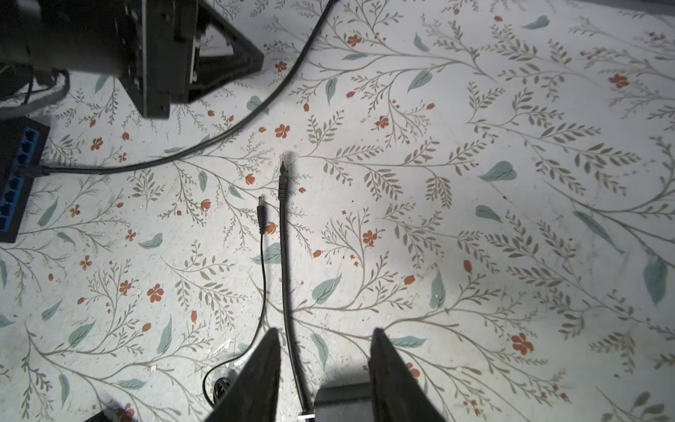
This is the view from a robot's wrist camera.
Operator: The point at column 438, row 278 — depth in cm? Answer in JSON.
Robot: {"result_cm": 20.4}
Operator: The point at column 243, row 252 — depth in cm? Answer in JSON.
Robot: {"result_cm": 23.3}
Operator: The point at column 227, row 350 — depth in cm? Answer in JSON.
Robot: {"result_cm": 21.3}
